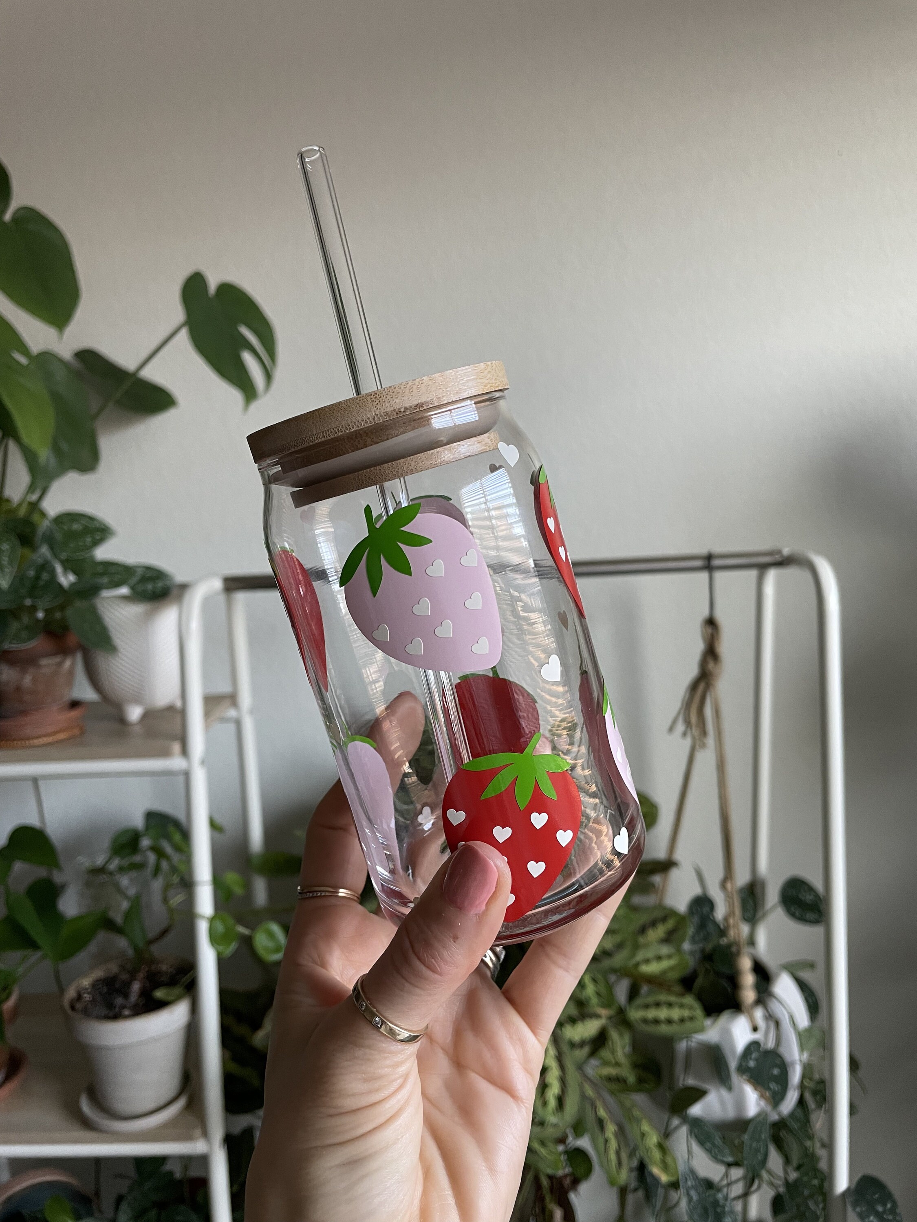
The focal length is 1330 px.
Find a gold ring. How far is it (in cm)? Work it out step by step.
Position in the image: (380, 1020)
Edges: (353, 994), (416, 1042)
Size in the image = √((416 − 353)² + (1042 − 994)²) = 79 px
Physical size ≈ 2.1 cm
Distance from the camera = focal length × physical size / size in the image = 1330 × 2.1 / 79 = 35.4 cm
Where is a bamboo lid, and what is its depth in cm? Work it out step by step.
Position in the image: (371, 414)
Edges: (253, 456), (505, 370)
Size in the image = √((505 − 253)² + (456 − 370)²) = 266 px
Physical size ≈ 6.3 cm
Distance from the camera = focal length × physical size / size in the image = 1330 × 6.3 / 266 = 31.5 cm
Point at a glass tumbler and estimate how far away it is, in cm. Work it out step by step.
Position in the image: (449, 645)
Edges: (361, 396), (552, 929)
Size in the image = √((552 − 361)² + (929 − 396)²) = 566 px
Physical size ≈ 14.3 cm
Distance from the camera = focal length × physical size / size in the image = 1330 × 14.3 / 566 = 33.6 cm
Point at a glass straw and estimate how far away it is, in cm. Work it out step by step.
Position in the image: (362, 384)
Edges: (313, 144), (455, 770)
Size in the image = √((455 − 313)² + (770 − 144)²) = 642 px
Physical size ≈ 16.7 cm
Distance from the camera = focal length × physical size / size in the image = 1330 × 16.7 / 642 = 34.6 cm
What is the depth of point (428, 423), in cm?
31.9
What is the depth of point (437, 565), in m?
0.320
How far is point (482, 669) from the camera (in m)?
0.329
